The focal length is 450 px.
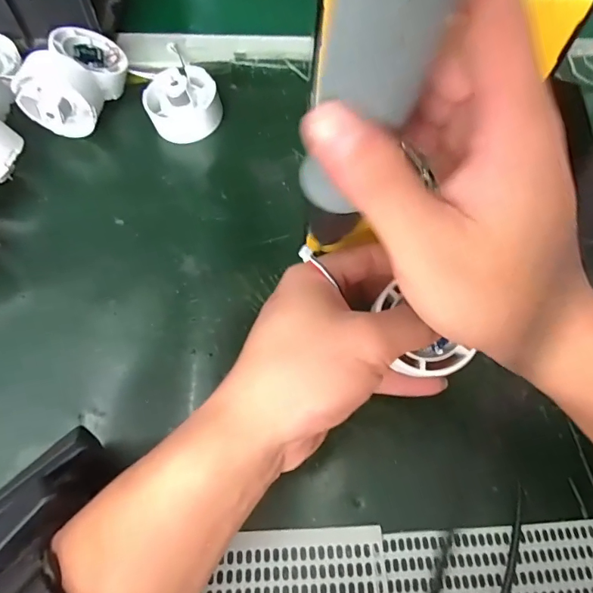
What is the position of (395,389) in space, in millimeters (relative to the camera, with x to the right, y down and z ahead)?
(55, 51, 250)

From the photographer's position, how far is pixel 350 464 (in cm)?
24.6

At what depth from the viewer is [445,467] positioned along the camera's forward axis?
0.247 metres

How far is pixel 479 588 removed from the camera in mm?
217

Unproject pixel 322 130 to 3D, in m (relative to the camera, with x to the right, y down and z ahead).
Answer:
(0.008, -0.050, 0.137)

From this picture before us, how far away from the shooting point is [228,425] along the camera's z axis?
17.2cm

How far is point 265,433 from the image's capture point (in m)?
0.175

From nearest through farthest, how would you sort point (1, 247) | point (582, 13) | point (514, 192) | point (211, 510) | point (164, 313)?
point (514, 192)
point (211, 510)
point (582, 13)
point (164, 313)
point (1, 247)

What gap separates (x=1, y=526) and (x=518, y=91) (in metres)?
0.247

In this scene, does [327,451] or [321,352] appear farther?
[327,451]

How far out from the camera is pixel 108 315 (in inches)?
10.97

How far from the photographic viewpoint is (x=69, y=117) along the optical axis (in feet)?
1.081

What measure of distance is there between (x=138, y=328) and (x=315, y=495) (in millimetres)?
141

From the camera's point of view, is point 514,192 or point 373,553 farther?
point 373,553

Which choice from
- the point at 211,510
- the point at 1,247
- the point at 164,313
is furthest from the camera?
the point at 1,247

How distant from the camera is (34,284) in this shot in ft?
0.946

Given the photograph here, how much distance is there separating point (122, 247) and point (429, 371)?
211mm

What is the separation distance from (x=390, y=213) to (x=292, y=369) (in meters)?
0.073

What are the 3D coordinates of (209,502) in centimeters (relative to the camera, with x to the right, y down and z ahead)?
(-3.3, 7.8, 16.9)

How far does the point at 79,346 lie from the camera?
0.269 m

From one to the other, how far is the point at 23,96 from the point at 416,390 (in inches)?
13.06

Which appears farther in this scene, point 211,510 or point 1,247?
point 1,247

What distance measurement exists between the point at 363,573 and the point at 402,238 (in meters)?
0.170
